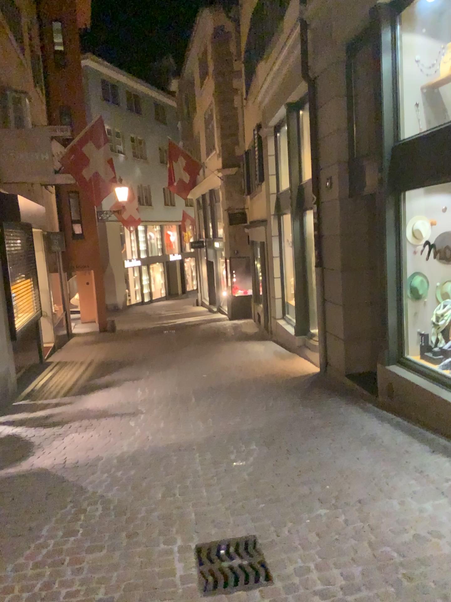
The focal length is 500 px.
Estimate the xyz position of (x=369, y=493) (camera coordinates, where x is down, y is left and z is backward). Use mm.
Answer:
(1365, -988, -3424)

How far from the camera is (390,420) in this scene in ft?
16.0

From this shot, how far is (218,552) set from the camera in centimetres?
288

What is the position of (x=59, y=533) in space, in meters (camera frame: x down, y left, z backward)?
(1.52, 1.05, -3.17)

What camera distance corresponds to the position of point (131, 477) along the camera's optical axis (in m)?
4.01

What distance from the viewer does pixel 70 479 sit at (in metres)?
4.03

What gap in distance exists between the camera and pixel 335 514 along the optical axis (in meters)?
3.17

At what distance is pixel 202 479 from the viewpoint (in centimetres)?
389

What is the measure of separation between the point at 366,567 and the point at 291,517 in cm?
66

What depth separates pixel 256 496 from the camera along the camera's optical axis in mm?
3535

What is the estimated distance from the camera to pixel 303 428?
16.0 feet

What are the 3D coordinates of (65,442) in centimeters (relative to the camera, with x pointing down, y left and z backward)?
(146, 157, -495)

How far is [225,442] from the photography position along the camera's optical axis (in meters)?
4.70

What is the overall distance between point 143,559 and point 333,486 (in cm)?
145
